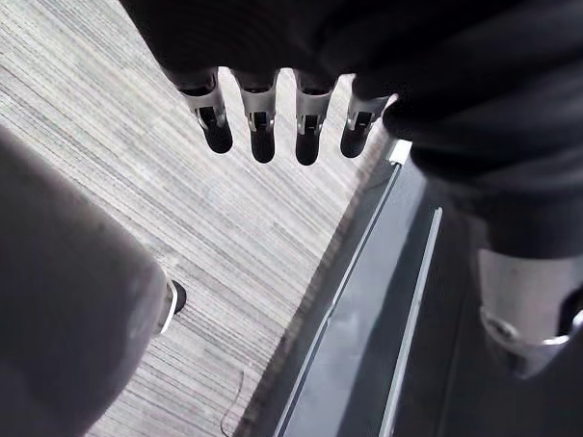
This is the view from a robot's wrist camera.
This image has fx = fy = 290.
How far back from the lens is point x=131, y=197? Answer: 518 millimetres
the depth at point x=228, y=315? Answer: 544 millimetres
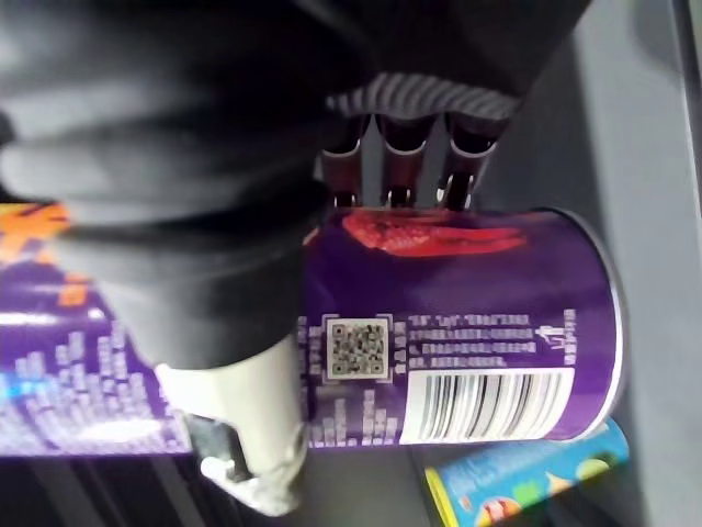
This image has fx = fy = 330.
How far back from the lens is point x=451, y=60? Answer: 62 millimetres
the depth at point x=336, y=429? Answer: 93 millimetres
